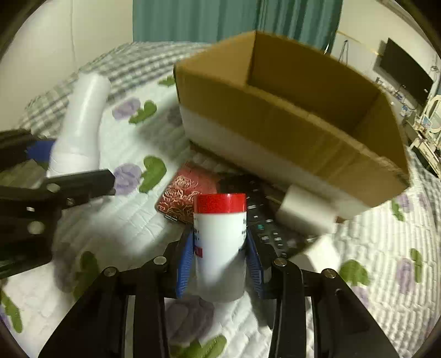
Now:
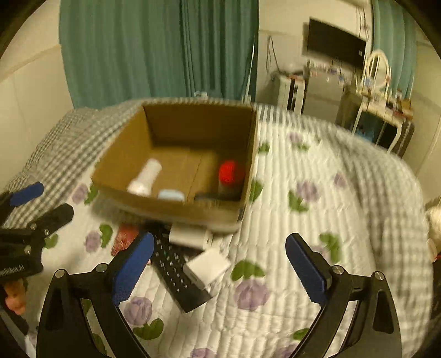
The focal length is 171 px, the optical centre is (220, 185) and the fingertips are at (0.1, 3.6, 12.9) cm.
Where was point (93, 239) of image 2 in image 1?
[127, 176]
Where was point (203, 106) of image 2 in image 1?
[326, 59]
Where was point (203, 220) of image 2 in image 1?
[338, 191]
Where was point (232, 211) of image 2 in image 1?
[395, 184]
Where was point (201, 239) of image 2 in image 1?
[329, 217]
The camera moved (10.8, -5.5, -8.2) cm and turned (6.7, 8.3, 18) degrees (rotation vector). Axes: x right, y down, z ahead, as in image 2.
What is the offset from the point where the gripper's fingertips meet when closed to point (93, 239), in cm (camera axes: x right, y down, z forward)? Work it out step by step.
In image 1: (127, 176)
Lens distortion: too large to triangulate
Depth ≈ 23.3 cm
Right of the camera ≈ -23.0 cm
Down from the camera ≈ 9.9 cm
From the fingertips = (right, down, depth) − fingertips = (-23.0, 9.9, 23.3) − (0.1, 3.6, 12.9) = (-23.1, 6.3, 10.4) cm
Would the fingertips close on that exact spot? no
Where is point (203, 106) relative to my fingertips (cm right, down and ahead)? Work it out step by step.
In image 1: (326, 59)
Lens distortion: too large to triangulate
Depth ≈ 28.0 cm
Right of the camera ≈ -3.0 cm
Down from the camera ≈ -14.0 cm
From the fingertips = (right, down, depth) − fingertips = (-3.0, -14.0, 28.0) − (0.1, 3.6, 12.9) = (-3.1, -17.6, 15.1) cm
Would the fingertips close on that exact spot? no
